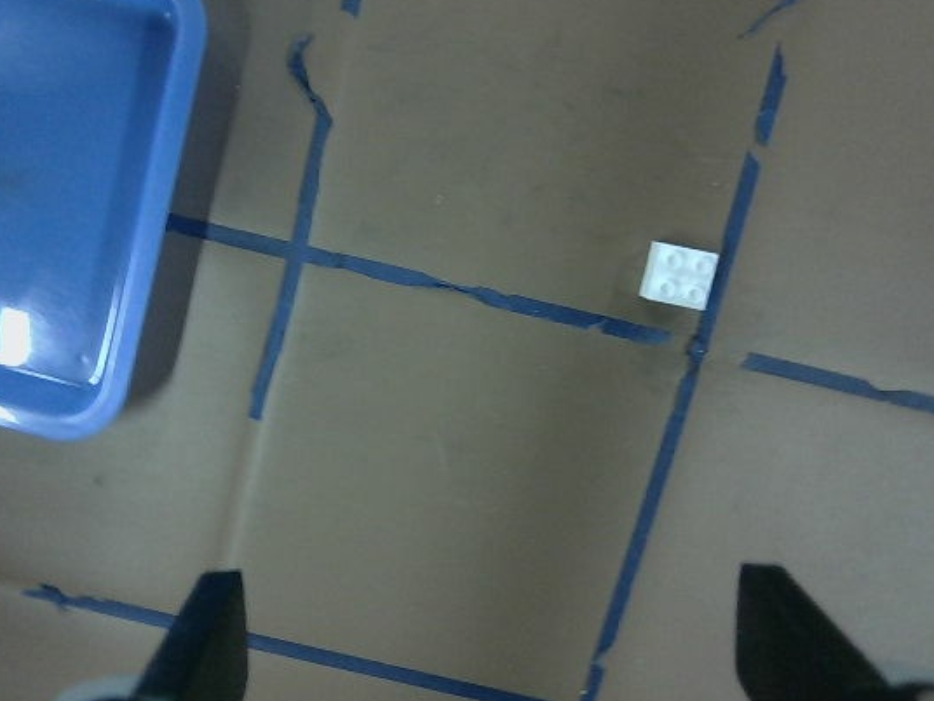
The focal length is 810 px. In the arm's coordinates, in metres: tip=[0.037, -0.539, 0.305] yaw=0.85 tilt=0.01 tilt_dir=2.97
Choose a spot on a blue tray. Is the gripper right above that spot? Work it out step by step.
Blue tray: at (33, 51)
Spot straight below the gripper: (454, 352)
Offset right in the picture ≈ -0.230 m
Offset up in the picture ≈ 0.172 m
Picture right, in the arm's axes = (cos(yaw), sin(yaw)) = (cos(0.85), sin(0.85)) = (0.660, 0.751)
Picture up, in the arm's axes = (-sin(yaw), cos(yaw)) = (-0.751, 0.660)
Move = offset right × picture right + offset up × picture up = -0.230 × (0.660, 0.751) + 0.172 × (-0.751, 0.660) = (-0.281, -0.059) m
Target = tip + move = (0.037, -0.539) + (-0.281, -0.059) = (-0.244, -0.598) m
Distance to move = √((-0.281)² + (-0.059)²) = 0.287 m
Lined up (within 0.02 m)? 0.287 ≥ 0.02, so no
